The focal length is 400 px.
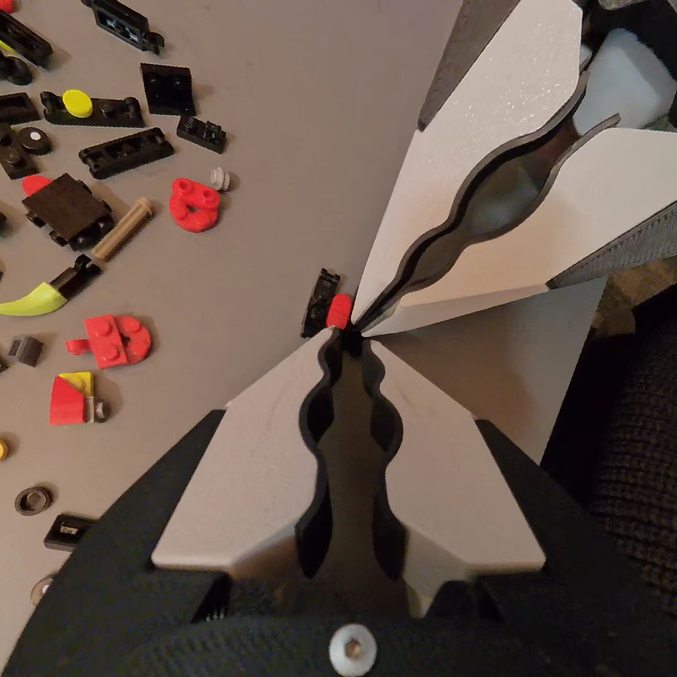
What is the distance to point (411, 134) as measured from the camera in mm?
199

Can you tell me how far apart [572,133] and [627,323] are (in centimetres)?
16.8

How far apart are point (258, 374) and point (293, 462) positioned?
7.0 cm

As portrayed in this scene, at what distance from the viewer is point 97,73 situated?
0.16 m

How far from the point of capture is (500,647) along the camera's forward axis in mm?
45

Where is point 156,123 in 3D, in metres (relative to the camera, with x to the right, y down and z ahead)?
(-0.065, -0.077, 0.159)

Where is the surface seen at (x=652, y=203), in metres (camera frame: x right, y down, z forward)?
(0.079, -0.033, 0.099)

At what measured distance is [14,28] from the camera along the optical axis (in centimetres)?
14.6

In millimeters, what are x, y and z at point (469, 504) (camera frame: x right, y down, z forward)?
(25, 31, 70)

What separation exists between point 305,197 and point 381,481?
0.13 m

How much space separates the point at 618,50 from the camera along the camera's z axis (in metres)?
0.11

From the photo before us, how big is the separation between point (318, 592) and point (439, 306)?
0.353 ft

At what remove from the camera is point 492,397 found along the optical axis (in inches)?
6.97

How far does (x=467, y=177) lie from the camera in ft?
0.38

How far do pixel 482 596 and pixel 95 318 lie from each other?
129 mm

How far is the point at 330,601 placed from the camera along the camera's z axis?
13.3cm

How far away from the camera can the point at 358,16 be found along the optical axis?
205mm
